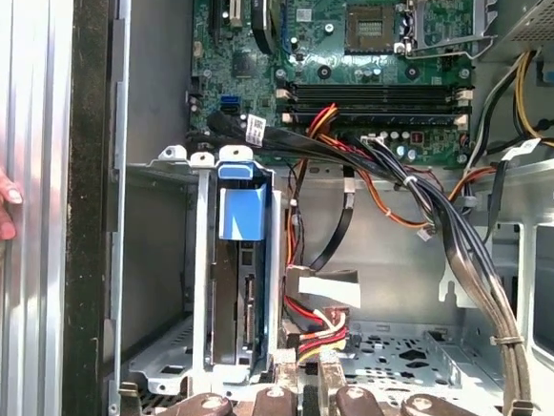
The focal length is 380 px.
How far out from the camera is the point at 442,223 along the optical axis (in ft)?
0.794

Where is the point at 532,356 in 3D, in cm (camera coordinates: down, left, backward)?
(8.5, -14.7, -21.1)

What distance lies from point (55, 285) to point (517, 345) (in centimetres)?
39.3

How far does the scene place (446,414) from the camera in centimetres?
10.0

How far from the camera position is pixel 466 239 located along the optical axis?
235 mm

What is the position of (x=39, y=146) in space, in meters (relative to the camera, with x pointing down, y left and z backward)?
(-0.062, 0.238, -0.380)

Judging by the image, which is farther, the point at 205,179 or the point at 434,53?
the point at 434,53

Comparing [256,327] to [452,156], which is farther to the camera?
[452,156]

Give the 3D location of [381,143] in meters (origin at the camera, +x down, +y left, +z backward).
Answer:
(-0.049, -0.080, -0.287)

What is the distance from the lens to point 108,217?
190 mm

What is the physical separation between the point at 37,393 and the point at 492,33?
52.8 centimetres

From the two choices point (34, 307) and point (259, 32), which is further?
point (34, 307)

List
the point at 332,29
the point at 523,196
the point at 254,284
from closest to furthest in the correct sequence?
the point at 254,284 < the point at 523,196 < the point at 332,29

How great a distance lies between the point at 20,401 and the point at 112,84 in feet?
1.194

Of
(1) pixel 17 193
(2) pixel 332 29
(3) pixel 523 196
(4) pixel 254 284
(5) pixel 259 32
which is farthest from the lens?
(1) pixel 17 193

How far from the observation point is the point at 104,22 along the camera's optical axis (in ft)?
0.613

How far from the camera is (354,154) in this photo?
271 millimetres

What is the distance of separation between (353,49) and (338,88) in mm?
37

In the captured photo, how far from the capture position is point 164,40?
0.922ft

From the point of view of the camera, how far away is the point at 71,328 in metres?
0.187

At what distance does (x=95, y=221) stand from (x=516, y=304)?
252 millimetres

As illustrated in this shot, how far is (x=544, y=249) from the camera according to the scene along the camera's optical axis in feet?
0.705

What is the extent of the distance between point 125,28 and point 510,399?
0.902ft
